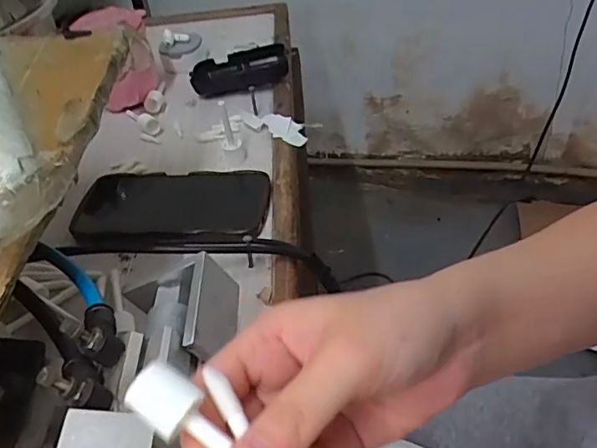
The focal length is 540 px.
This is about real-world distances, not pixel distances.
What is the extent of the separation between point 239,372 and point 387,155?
142.5 centimetres

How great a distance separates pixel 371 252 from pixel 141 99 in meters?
0.993

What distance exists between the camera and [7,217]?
0.255 metres

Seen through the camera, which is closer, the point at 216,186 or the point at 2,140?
the point at 2,140

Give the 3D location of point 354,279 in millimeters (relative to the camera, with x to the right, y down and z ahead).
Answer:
(147, 145, 1394)

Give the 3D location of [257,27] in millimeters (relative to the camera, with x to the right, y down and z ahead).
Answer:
(-55, -269, 732)

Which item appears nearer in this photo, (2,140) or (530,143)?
(2,140)

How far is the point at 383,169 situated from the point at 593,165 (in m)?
0.554

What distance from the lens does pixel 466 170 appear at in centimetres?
152.5

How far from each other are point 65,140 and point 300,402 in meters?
0.216

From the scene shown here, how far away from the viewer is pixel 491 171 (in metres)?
1.498

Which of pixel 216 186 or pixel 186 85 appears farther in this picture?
pixel 186 85

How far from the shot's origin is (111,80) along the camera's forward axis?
37.1 cm

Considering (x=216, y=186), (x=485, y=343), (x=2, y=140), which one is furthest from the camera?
(x=216, y=186)

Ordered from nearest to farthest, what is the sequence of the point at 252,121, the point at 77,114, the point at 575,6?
the point at 77,114, the point at 252,121, the point at 575,6

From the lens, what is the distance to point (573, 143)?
4.337 feet

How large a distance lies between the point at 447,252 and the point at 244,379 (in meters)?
1.428

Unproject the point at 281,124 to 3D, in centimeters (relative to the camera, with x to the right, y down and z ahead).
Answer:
(-1.7, -10.1, 54.7)

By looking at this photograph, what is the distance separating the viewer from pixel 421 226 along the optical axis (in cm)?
153.2

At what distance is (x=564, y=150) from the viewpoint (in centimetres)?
134.8

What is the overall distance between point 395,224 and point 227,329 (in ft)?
4.157

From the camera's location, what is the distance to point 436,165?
154.6 centimetres

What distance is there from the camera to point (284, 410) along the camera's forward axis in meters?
0.173
